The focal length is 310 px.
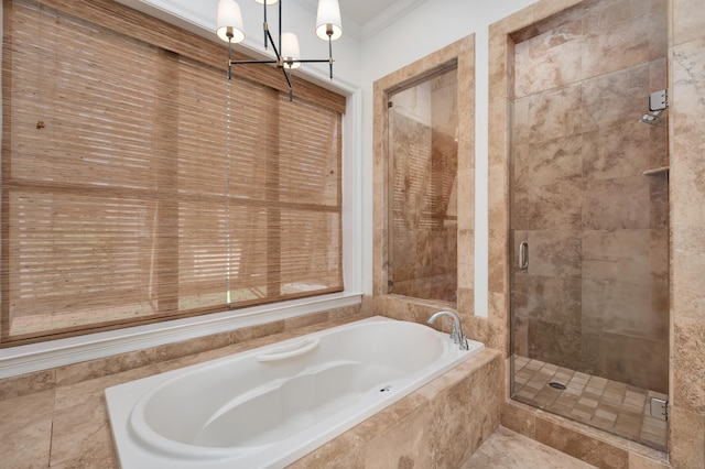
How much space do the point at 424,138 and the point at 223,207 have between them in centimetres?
156

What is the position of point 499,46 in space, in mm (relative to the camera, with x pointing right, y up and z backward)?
(867, 1107, -1847)

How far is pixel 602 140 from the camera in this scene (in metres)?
1.84

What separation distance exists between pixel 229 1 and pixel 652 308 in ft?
7.86

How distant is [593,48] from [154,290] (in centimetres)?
297

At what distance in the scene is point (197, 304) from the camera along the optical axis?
75.6 inches

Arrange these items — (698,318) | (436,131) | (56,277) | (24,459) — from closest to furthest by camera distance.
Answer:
1. (24,459)
2. (698,318)
3. (56,277)
4. (436,131)

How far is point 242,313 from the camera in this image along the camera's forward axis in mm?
2014

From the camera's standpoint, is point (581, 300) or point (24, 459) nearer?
point (24, 459)

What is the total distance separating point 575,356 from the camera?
1943 mm

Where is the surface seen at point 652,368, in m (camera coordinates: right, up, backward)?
(1.43, -0.64, -1.49)

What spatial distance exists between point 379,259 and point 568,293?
1305 millimetres

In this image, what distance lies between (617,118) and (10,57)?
303 cm

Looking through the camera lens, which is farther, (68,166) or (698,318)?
(68,166)

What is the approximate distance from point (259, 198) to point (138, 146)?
741mm

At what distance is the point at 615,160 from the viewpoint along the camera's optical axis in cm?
174

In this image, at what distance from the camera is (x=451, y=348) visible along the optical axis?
175 centimetres

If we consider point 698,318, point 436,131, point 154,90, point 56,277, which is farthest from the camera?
point 436,131

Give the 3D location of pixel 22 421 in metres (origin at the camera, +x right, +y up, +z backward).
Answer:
(-1.22, -0.69, -1.16)

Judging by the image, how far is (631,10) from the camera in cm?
164

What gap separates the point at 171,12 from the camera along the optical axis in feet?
5.52

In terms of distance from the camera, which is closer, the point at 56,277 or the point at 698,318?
the point at 698,318

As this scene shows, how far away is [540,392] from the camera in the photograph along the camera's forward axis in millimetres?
1779
